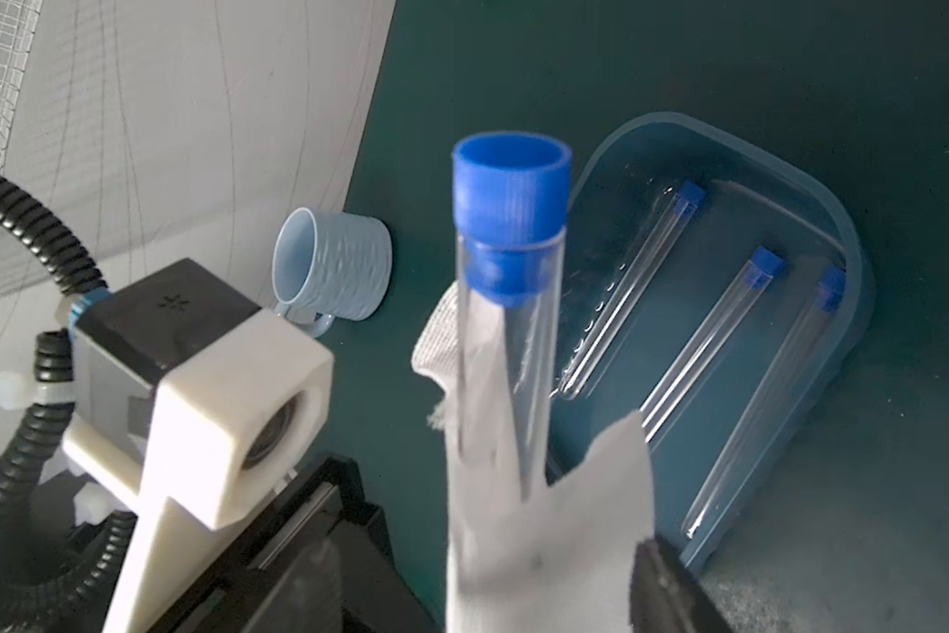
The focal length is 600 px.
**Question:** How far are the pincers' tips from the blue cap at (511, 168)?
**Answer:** 6.1 cm

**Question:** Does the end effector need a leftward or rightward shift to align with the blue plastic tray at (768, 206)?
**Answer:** right

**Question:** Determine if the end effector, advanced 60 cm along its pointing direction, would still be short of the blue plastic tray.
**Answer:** no

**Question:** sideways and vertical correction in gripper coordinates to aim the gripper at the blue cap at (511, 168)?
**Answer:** right: 0.5 cm / up: 6.0 cm

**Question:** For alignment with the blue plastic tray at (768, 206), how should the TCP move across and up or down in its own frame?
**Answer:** right: 16.6 cm / down: 5.0 cm

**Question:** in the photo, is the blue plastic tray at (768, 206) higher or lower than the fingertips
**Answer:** higher

